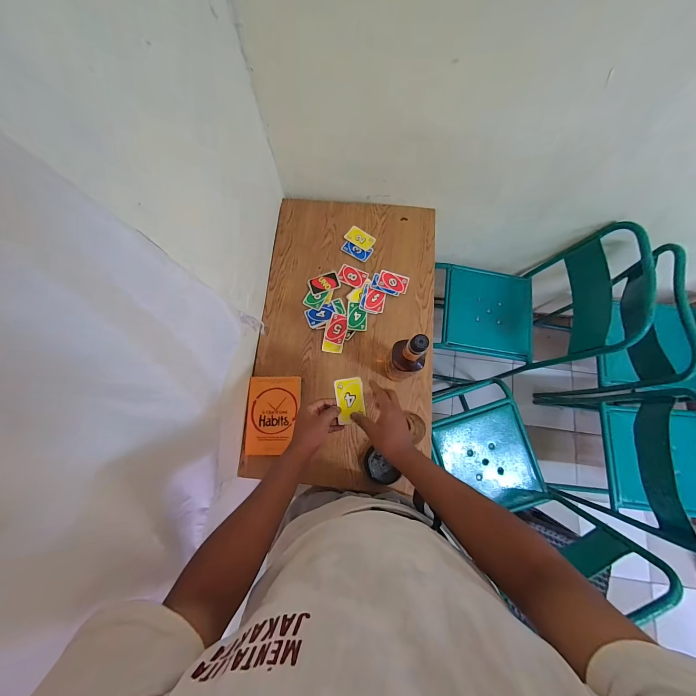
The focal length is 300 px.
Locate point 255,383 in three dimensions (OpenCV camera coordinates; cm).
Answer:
(-24.5, 9.3, 78.4)

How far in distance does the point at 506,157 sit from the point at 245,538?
3.084ft

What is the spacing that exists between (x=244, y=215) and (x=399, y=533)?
648 mm

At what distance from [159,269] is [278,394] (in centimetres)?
48.0

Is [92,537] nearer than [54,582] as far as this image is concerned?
No

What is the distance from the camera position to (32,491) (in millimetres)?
216

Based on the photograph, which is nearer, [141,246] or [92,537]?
[92,537]

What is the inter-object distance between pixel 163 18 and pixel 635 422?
1.358m

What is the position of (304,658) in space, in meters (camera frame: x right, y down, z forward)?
(-0.028, 0.200, 0.190)

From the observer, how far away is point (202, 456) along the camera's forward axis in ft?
1.627

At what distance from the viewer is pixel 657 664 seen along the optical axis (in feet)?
0.654

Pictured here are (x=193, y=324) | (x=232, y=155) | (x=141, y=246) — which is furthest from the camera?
(x=232, y=155)

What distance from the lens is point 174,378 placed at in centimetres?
37.1

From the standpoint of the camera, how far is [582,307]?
93.4 centimetres

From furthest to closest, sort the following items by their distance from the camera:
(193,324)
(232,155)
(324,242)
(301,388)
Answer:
(324,242), (301,388), (232,155), (193,324)

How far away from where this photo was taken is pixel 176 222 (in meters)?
0.419

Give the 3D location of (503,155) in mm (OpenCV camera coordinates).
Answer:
(375, -467, 715)

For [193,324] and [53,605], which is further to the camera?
[193,324]

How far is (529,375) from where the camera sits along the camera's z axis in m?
1.428

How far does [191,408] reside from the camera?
0.419 meters

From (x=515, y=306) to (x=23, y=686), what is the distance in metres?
1.269

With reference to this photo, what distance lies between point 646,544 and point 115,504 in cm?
194.7

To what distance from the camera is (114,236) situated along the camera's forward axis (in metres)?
0.279
